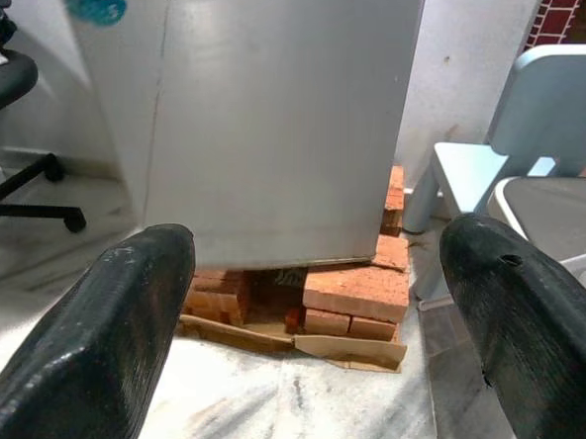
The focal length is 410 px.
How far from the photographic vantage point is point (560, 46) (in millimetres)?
589

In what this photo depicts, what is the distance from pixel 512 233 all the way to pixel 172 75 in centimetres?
58.7

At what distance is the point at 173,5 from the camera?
516 millimetres

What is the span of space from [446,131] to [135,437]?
1.155 m

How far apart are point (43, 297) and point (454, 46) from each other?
1220 millimetres

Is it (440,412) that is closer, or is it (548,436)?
(548,436)

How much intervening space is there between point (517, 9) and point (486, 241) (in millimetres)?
1039

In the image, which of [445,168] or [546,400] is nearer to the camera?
[546,400]

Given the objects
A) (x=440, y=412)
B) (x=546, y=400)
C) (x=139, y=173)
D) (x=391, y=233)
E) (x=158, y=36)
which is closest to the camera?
(x=546, y=400)

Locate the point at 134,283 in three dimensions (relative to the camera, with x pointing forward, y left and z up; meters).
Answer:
(0.068, 0.027, -0.011)

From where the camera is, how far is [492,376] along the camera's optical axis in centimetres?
8.0

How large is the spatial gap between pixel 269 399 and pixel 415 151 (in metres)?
0.775

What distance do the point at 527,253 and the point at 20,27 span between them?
1.428m

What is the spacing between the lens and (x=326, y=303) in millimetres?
842

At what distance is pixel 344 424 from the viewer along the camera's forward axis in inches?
31.87

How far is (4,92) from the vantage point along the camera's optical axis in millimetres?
937

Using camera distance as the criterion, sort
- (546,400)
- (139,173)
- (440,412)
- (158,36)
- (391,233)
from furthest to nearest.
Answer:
1. (391,233)
2. (440,412)
3. (139,173)
4. (158,36)
5. (546,400)

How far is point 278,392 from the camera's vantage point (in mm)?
862

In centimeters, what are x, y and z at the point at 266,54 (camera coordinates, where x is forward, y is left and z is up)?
(56.6, 3.7, 23.4)

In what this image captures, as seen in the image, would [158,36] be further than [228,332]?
No

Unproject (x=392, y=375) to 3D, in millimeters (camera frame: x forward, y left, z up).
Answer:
(892, -226, -354)

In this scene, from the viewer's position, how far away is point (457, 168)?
93.7 cm

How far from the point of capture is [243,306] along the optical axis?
0.949 m
